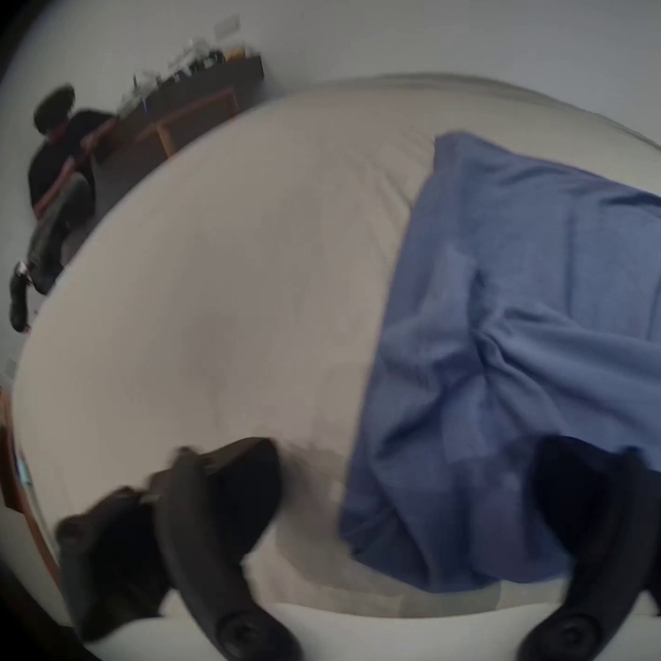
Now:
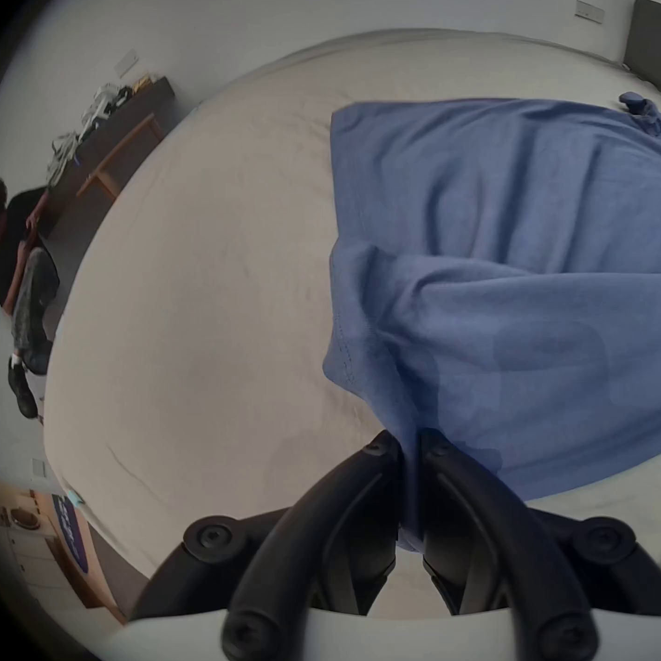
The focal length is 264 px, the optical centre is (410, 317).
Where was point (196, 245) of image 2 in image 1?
[181, 317]
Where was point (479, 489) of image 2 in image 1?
on the gripper
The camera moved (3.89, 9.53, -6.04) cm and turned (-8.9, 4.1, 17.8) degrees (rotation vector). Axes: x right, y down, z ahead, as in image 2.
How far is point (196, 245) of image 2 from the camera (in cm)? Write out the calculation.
Same point in image 1: (181, 317)
Lens distortion: too large to triangulate
Depth by eye ~ 18.6 cm
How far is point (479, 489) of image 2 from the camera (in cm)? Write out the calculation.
Same point in image 1: it moves with the camera, so can't triangulate
Depth by eye ~ 6.4 cm
